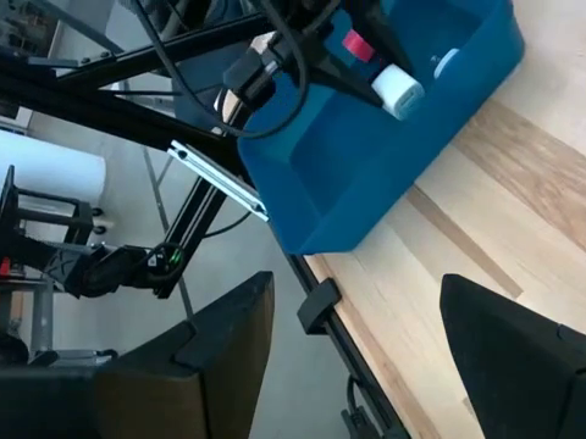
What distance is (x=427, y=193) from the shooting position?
330 millimetres

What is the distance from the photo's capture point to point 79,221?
375.3cm

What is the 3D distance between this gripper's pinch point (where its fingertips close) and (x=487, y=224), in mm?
218

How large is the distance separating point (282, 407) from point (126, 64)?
1534 mm

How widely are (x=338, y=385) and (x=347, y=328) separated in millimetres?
1178

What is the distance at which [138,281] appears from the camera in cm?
63.8

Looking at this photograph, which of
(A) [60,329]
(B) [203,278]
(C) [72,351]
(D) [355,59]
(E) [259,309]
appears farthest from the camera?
(A) [60,329]

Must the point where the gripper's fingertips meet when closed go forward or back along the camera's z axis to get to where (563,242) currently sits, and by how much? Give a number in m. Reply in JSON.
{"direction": "forward", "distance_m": 0.136}

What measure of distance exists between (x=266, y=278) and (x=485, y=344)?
2.06 inches

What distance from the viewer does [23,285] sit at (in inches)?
144.06

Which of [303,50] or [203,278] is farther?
[203,278]

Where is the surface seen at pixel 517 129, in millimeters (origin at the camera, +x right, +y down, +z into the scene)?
(166, -66, 280)

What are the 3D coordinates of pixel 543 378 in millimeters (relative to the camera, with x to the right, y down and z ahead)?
(41, 26, 61)

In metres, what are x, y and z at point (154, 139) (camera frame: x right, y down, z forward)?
(-0.167, -0.097, 0.493)

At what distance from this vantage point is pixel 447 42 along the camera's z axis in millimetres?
341

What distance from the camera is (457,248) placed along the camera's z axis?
0.30m

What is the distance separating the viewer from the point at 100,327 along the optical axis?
3.60 m

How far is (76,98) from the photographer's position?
432 millimetres

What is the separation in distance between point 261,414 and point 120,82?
1604 mm

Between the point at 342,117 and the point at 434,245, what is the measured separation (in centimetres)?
18.4

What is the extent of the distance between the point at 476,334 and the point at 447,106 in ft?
0.80

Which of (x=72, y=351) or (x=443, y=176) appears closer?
(x=443, y=176)

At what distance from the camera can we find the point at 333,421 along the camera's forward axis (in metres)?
1.41

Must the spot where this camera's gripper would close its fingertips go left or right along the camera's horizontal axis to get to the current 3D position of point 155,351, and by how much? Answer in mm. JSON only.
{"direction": "left", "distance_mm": 40}

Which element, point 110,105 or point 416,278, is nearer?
point 416,278

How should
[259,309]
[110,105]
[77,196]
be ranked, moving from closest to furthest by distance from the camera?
[259,309] < [110,105] < [77,196]

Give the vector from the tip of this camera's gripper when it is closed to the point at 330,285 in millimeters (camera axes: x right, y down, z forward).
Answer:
(19, 46, 279)
